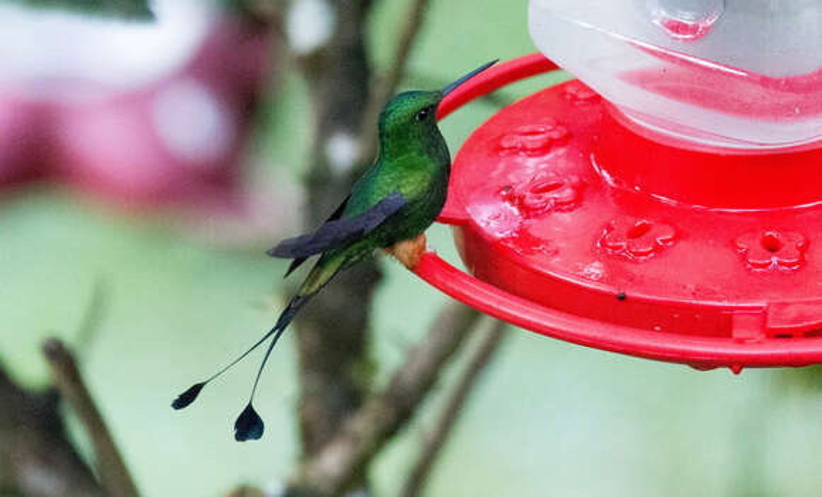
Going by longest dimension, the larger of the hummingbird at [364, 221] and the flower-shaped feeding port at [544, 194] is the hummingbird.
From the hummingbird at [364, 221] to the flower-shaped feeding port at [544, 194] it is 6 cm.
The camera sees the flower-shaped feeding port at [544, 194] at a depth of 42 cm.
